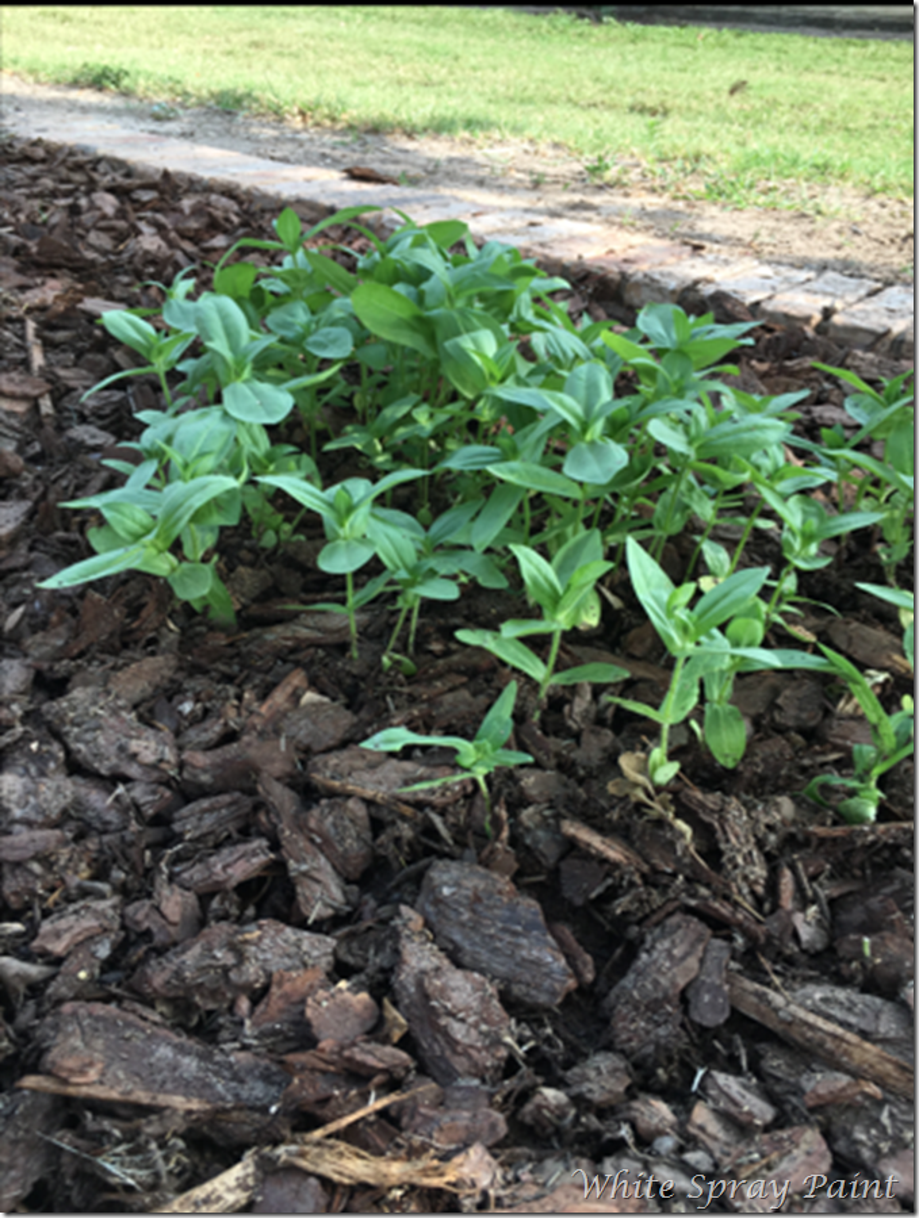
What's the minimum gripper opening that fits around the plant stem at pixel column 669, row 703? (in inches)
0.1 in
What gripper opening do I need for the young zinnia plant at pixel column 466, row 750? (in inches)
2.4 in
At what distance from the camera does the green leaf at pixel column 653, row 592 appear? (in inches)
19.9 in
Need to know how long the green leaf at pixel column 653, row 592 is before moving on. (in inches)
1.7 in
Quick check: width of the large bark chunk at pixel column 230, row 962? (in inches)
1.0 in
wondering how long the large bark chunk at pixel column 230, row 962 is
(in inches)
2.7 in
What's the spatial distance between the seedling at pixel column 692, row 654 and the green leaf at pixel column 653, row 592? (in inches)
1.0 in
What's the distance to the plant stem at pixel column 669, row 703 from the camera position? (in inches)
19.8 in
